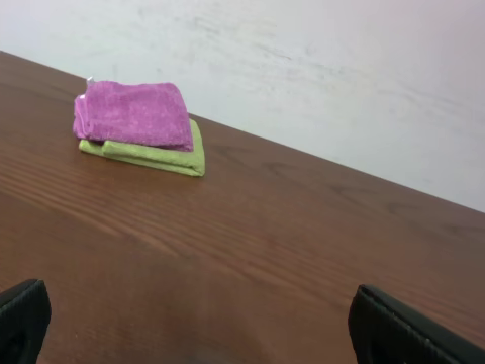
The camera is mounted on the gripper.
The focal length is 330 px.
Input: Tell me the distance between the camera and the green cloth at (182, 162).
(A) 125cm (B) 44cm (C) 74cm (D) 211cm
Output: (B) 44cm
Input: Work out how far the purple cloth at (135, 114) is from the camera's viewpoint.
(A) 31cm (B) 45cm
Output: (B) 45cm
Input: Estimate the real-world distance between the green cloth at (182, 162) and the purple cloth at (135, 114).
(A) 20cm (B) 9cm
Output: (B) 9cm
